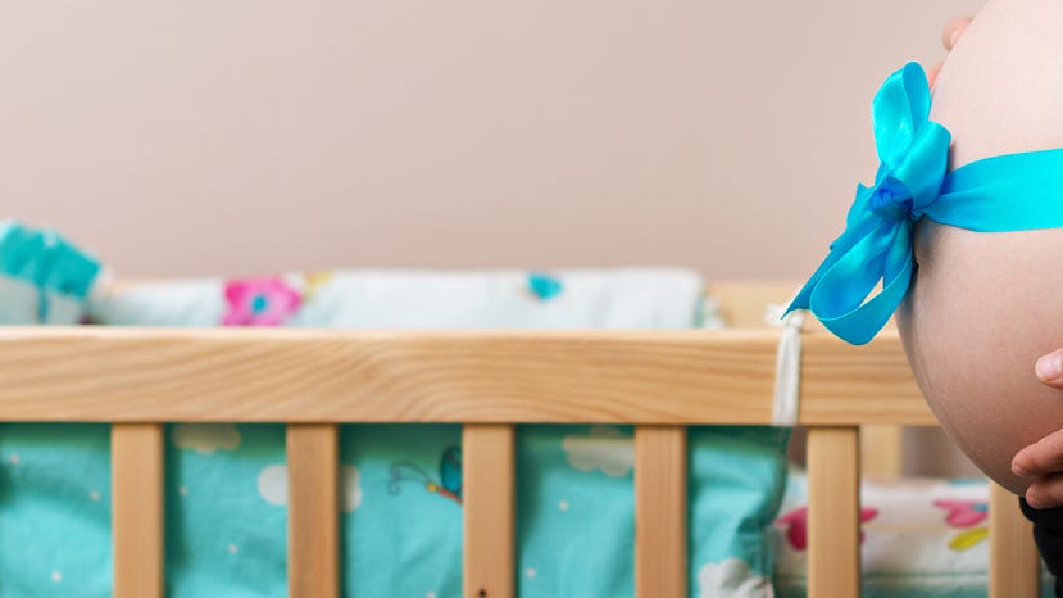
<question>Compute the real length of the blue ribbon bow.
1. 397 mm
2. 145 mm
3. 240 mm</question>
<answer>2.</answer>
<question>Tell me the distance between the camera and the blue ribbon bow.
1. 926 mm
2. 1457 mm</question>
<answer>1.</answer>
